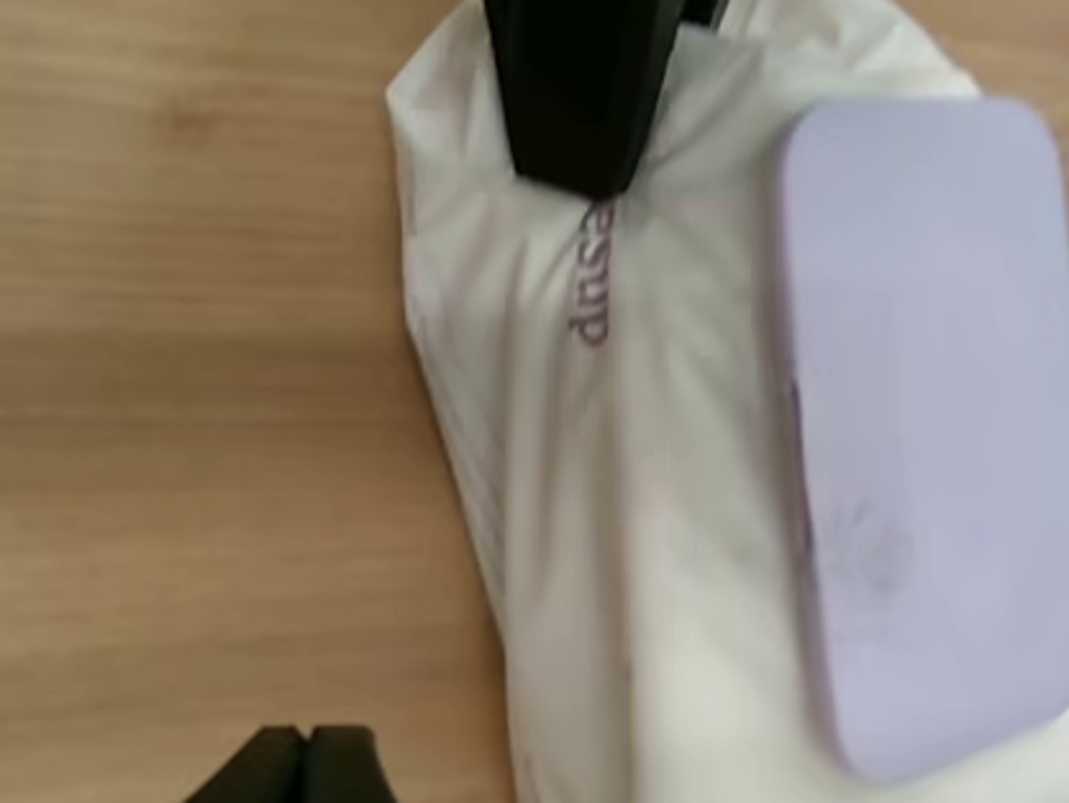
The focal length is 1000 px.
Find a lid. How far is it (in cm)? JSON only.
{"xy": [936, 429], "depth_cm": 17.0}
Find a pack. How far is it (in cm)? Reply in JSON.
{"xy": [678, 555], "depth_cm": 16.5}
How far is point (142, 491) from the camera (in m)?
0.198
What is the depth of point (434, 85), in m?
0.193
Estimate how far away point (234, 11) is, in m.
0.203
